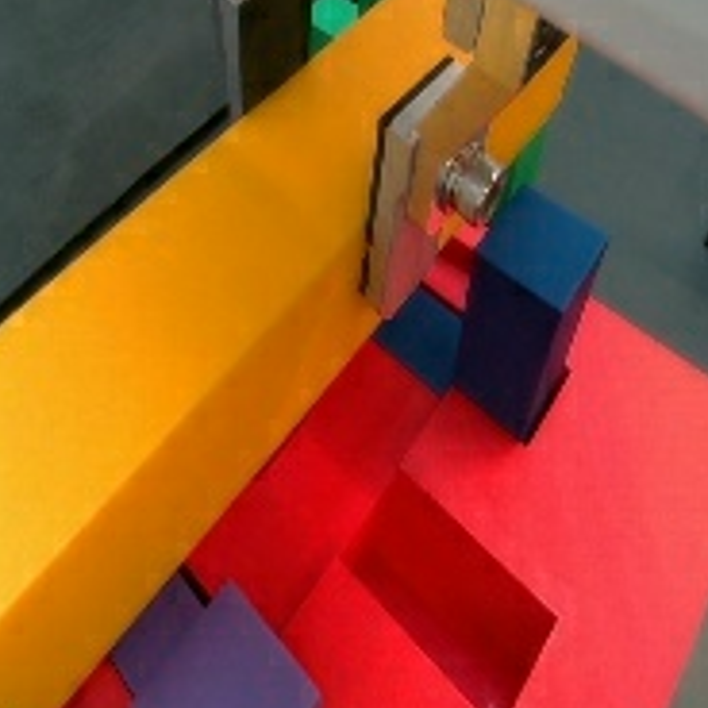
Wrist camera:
The spot at column 286, row 209 has a depth from the camera of twelve centimetres.
Judging by eye, the spot at column 517, row 363 is twenty centimetres from the camera.
The spot at column 190, row 67 and the spot at column 517, row 363 sit about twenty-eight centimetres from each other.
Given the spot at column 190, row 67 and the spot at column 459, row 263, the farther one from the lens is the spot at column 190, row 67.
Along the camera's viewing axis, the spot at column 629, row 436 is twenty-three centimetres out.
